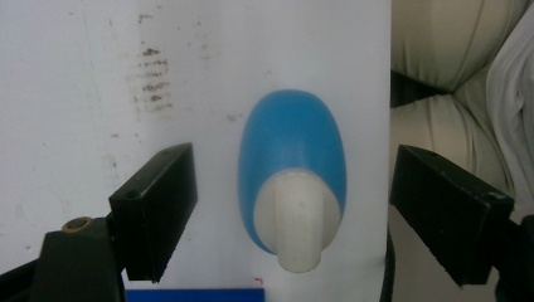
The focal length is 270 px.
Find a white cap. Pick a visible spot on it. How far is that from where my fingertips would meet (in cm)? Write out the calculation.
Where the fingertips would meet: pixel (290, 169), depth ~ 11.4 cm
White cap: pixel (297, 212), depth ~ 9.5 cm
Ahead = object depth - fingertip depth = 9.5 - 11.4 = -1.9 cm
Right of the fingertips ~ 0.1 cm
Down from the fingertips ~ 1.4 cm
Total distance = sqrt(ahead**2 + right**2 + down**2) = sqrt((-1.9)**2 + 0.1**2 + 1.4**2) = 2.4 cm
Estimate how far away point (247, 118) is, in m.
0.28
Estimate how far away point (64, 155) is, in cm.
29.2
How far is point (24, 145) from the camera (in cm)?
29.1
